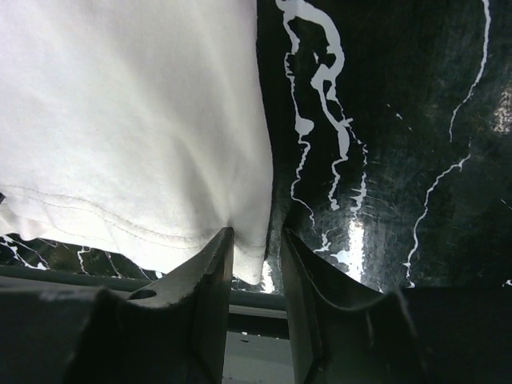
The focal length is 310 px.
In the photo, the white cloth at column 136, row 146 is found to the left of the gripper.
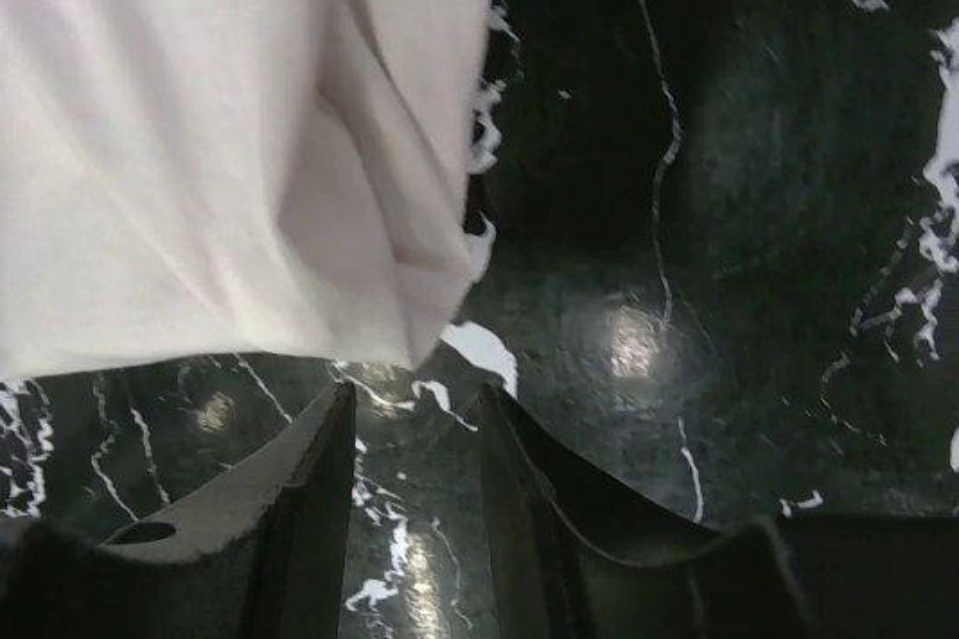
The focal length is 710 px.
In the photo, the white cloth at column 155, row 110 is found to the left of the gripper.
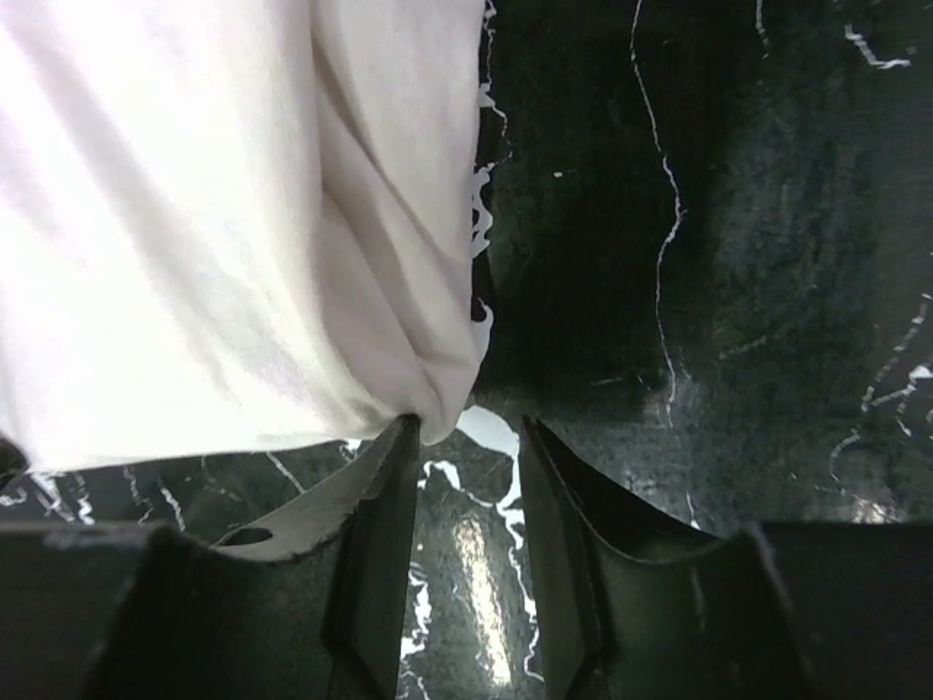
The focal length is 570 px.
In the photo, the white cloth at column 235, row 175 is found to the left of the gripper.
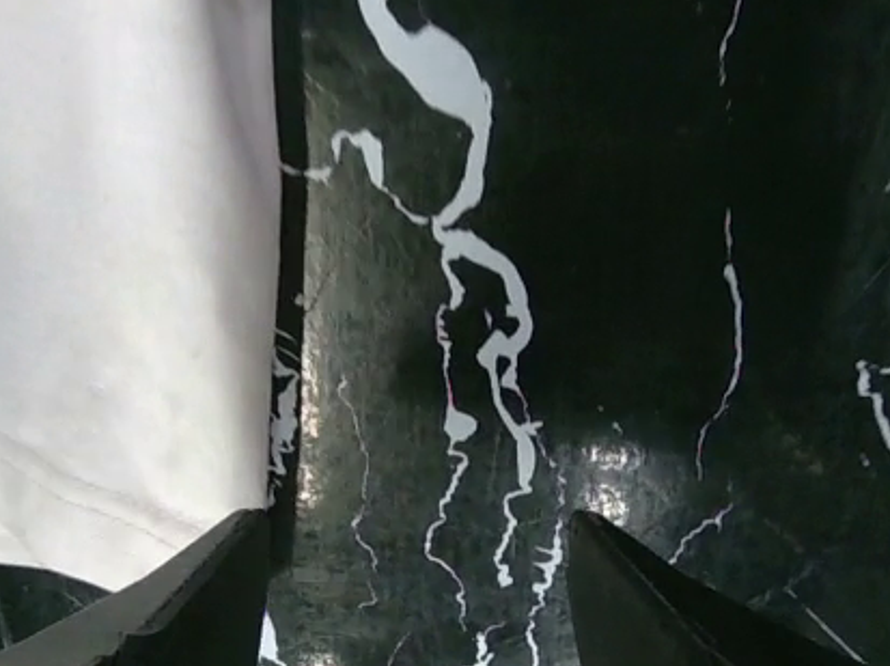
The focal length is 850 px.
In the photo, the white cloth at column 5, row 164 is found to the left of the gripper.
